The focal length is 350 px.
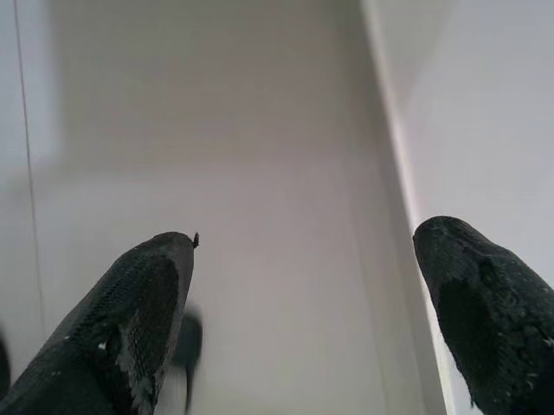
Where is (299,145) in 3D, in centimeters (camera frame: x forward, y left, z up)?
(83.8, -5.7, 14.2)

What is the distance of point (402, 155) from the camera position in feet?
2.582

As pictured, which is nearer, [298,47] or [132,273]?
[132,273]

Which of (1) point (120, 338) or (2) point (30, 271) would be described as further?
(2) point (30, 271)

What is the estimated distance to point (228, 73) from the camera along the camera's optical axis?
2.784ft

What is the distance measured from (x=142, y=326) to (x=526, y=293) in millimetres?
70

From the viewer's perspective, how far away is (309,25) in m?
0.885

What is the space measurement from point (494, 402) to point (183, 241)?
7.6 centimetres

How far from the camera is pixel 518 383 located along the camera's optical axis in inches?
2.42

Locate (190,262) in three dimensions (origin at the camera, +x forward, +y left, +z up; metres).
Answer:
(0.094, 0.023, -0.015)

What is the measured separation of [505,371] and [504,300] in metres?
0.013

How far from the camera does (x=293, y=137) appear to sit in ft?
2.753

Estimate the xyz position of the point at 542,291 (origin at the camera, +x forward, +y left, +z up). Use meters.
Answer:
(0.062, -0.047, -0.015)

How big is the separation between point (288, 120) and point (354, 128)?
0.163 m

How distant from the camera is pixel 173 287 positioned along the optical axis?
0.268ft

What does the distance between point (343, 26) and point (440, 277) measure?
94.4 centimetres

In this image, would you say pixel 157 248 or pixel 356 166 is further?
pixel 356 166

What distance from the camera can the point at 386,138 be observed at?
859 millimetres

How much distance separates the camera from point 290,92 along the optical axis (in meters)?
0.854

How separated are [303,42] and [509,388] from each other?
0.924 metres

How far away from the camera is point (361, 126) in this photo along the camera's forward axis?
86.6cm
